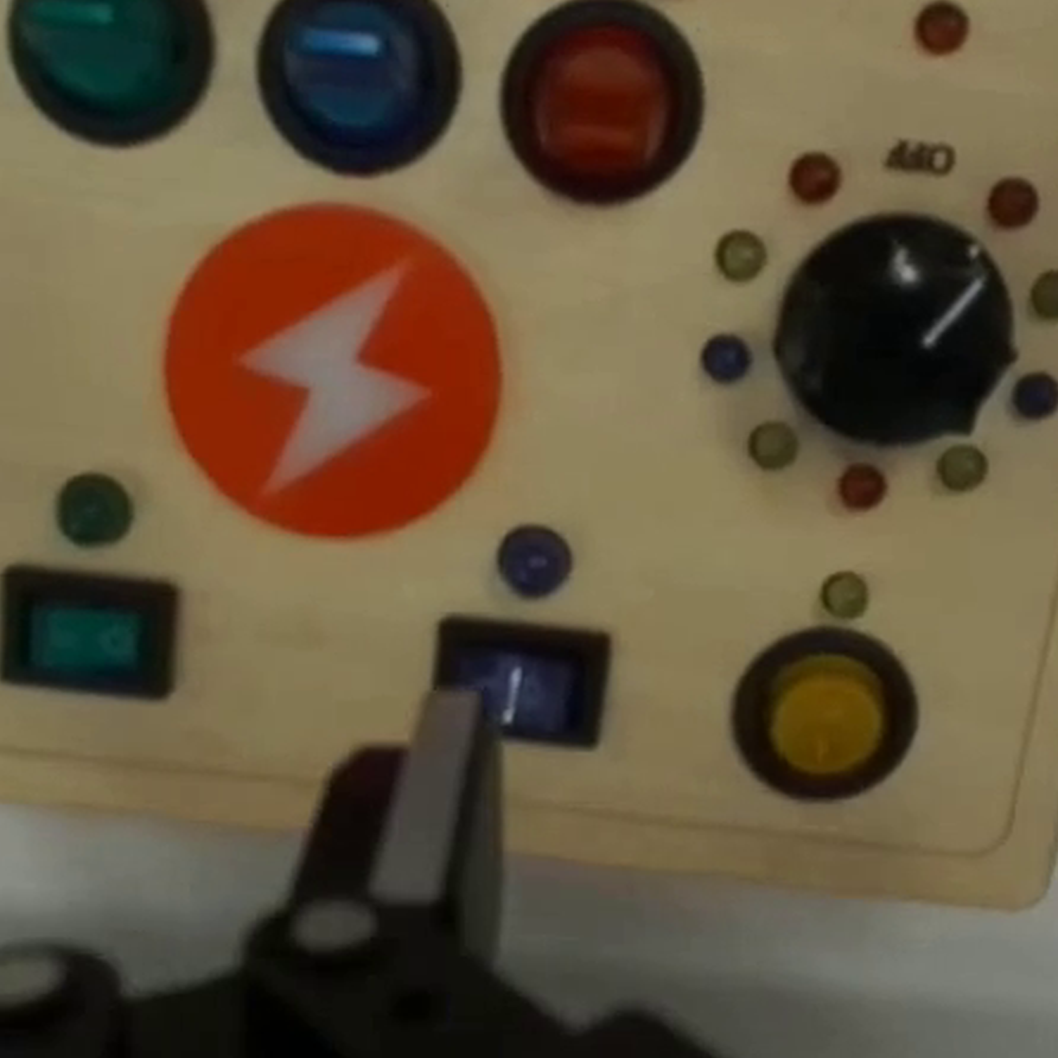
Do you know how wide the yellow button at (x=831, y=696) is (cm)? around 1.4 centimetres
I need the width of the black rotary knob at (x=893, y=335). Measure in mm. around 25 millimetres
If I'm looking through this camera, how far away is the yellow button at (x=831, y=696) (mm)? around 208 millimetres
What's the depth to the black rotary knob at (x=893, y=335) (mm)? around 185 millimetres
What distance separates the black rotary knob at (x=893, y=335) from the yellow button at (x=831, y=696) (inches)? around 1.8 inches
